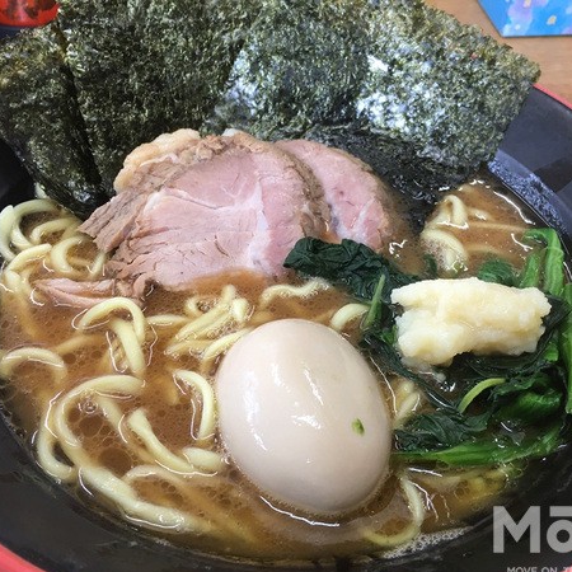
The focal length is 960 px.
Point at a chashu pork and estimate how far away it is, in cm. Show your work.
Position in the image: (209, 214)
Endpoints: (84, 231), (318, 186)
Size in pixels = sqrt((318 - 84)^2 + (231 - 186)^2) = 238 px
Physical size: about 8.3 cm
Distance = focal length * physical size / size in pixels = 960 * 8.3 / 238 = 33.5 cm
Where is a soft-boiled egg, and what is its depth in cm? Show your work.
Position in the image: (304, 416)
Endpoints: (253, 332), (357, 505)
Size in pixels = sqrt((357 - 253)^2 + (505 - 332)^2) = 202 px
Physical size: about 5.5 cm
Distance = focal length * physical size / size in pixels = 960 * 5.5 / 202 = 26.1 cm
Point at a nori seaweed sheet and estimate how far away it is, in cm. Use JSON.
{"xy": [31, 109], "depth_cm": 32.1}
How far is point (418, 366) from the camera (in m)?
0.29
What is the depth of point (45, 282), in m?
0.32
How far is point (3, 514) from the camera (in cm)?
23.8
